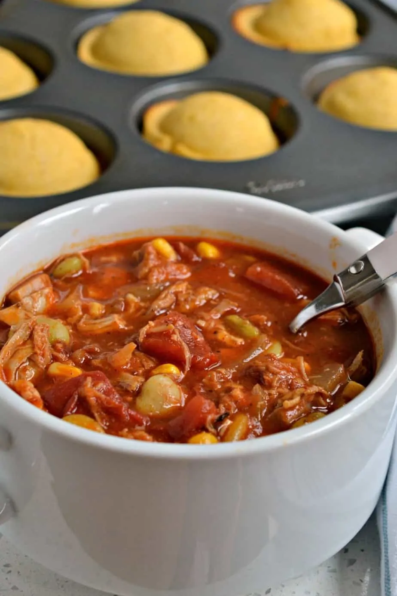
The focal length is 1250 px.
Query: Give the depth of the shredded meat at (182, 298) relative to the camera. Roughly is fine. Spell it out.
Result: sixteen inches
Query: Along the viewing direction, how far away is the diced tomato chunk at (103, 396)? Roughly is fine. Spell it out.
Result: fourteen inches
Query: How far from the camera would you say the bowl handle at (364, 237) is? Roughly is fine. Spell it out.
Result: seventeen inches
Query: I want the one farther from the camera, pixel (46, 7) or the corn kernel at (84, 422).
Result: pixel (46, 7)
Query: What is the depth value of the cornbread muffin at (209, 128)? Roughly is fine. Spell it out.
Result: twenty-four inches
